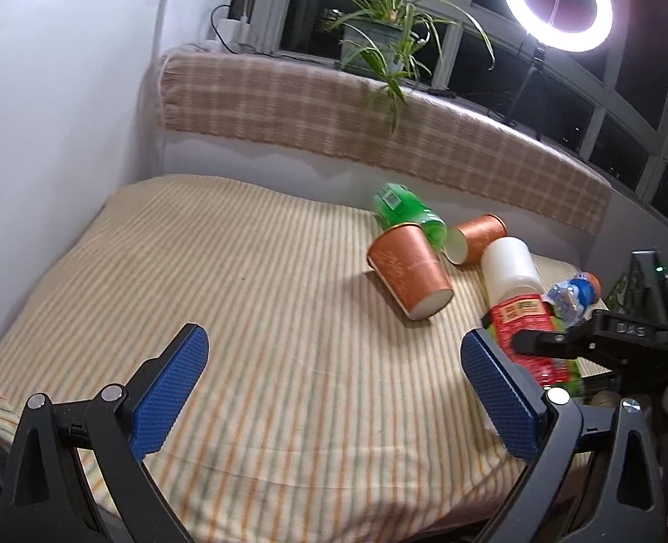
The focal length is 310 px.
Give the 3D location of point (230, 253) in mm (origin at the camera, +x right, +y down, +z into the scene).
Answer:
(-113, -18, 324)

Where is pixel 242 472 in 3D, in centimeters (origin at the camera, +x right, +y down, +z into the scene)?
(-5.8, 13.1, 16.2)

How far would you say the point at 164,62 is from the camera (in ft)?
1.17

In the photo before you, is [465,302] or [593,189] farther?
[593,189]

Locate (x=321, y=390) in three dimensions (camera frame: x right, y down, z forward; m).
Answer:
(-0.009, 0.093, 0.228)

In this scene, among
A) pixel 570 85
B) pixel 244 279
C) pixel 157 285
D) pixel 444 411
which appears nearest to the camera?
pixel 444 411

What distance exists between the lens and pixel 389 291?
340 millimetres

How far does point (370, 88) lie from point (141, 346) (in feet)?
1.44

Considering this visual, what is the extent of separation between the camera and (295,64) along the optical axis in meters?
0.39

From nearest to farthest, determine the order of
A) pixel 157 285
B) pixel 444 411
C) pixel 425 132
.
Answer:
pixel 444 411, pixel 157 285, pixel 425 132

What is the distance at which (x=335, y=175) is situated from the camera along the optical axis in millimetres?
494

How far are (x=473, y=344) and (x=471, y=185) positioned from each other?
1.536ft

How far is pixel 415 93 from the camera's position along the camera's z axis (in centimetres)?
41.0

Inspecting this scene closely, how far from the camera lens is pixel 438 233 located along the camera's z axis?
37.9cm

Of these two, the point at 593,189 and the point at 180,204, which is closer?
the point at 180,204

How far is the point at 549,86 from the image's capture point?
3.168 feet

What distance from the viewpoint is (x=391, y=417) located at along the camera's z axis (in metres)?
0.22

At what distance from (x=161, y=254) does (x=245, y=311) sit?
0.385 feet

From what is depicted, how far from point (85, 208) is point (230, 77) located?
0.29 metres

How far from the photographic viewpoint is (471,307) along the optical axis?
34.8 centimetres

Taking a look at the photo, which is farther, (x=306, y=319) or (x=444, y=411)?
(x=306, y=319)

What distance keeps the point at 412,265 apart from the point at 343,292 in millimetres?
77

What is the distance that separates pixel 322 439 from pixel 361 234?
0.937 feet
